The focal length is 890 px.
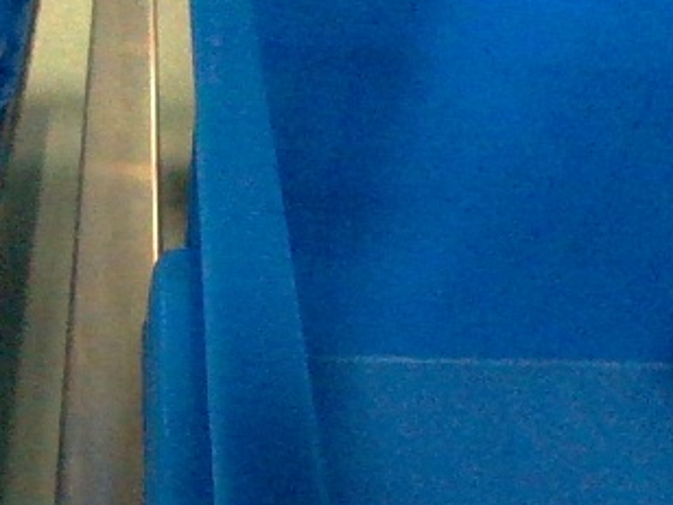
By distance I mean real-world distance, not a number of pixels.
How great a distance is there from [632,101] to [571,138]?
1.8 centimetres

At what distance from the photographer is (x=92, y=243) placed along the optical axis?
38.6 cm

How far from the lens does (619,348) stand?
35.5 cm

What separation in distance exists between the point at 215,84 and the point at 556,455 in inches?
7.89

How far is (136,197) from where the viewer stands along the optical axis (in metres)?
0.41

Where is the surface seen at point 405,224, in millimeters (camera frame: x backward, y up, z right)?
(-290, 8, 21)

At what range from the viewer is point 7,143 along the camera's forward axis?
0.50 meters

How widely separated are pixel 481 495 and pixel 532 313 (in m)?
0.07

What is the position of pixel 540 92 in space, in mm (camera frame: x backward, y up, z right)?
(-262, 43, 55)

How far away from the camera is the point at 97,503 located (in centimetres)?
28.1

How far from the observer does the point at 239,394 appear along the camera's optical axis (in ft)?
0.39

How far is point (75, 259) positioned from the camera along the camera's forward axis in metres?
0.38

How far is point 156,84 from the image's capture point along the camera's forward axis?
51.0 centimetres

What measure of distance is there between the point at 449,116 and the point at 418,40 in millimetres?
25

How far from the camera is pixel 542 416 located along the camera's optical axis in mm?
335

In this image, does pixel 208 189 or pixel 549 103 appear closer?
pixel 208 189

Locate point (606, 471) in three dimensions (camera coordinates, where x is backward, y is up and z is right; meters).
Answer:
(-0.323, -0.079, 0.095)

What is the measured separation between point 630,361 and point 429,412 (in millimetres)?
88

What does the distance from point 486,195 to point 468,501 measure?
103mm

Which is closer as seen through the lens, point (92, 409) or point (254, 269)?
point (254, 269)
